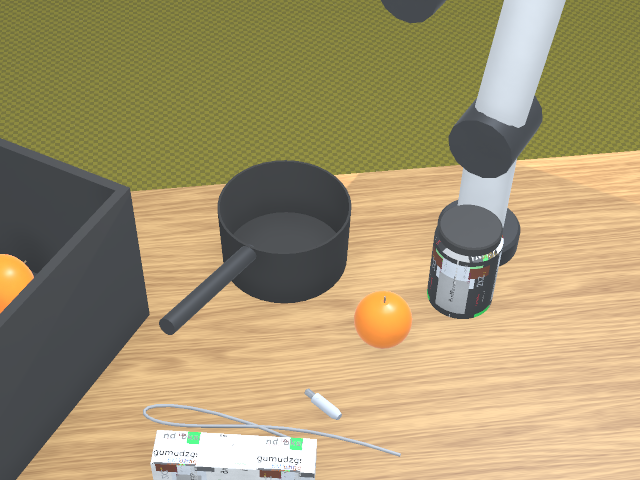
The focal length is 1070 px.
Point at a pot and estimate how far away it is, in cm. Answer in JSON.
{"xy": [276, 223], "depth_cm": 145.8}
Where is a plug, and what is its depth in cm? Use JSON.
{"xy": [323, 404], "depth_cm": 124.2}
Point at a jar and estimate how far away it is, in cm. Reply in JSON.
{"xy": [465, 261], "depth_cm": 126.7}
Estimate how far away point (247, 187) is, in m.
1.417
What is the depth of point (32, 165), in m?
1.230
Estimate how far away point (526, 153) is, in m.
2.847
